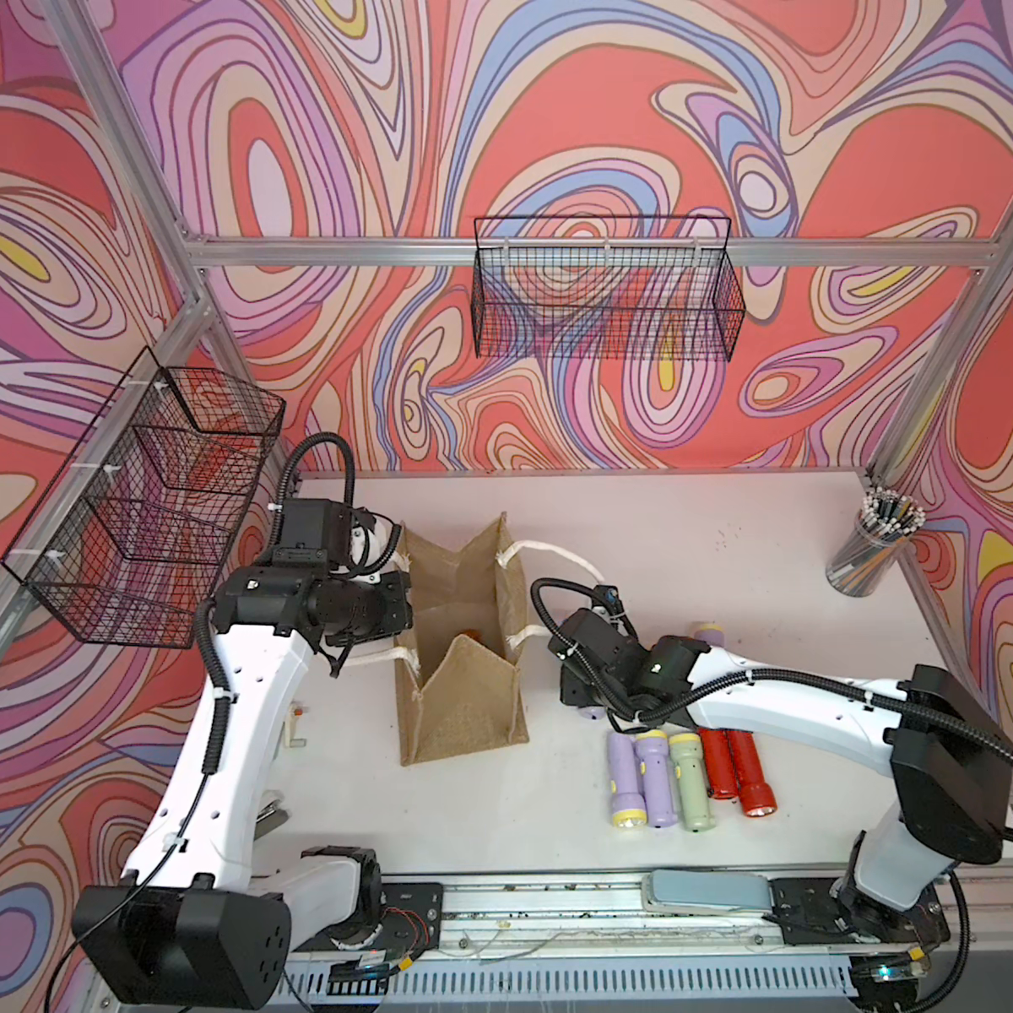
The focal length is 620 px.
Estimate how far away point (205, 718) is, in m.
0.438
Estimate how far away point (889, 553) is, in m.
0.964
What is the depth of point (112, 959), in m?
0.381
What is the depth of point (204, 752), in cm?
42.3
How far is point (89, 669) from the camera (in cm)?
74.9
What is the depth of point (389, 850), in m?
0.829
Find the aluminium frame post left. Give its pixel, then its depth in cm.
(209, 295), 94.6 cm
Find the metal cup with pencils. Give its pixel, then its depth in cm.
(885, 521), 92.0 cm
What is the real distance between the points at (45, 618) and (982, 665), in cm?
126.6
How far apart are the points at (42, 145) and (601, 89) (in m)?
0.643
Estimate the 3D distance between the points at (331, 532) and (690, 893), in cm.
59.0
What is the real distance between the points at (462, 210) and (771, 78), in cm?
43.4
